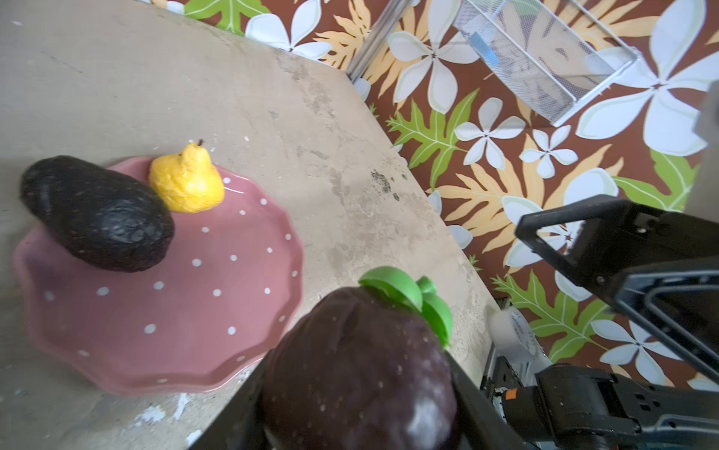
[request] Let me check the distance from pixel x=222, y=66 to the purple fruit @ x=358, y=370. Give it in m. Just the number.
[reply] 0.467
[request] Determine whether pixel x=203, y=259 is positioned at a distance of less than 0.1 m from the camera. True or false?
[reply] False
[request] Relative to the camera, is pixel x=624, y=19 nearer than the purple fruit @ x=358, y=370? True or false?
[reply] False
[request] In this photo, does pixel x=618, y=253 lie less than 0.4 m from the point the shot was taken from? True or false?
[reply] True
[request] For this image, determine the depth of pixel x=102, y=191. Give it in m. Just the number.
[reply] 0.157
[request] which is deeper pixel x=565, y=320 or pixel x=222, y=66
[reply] pixel x=565, y=320
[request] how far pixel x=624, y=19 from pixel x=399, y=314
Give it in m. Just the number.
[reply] 0.670
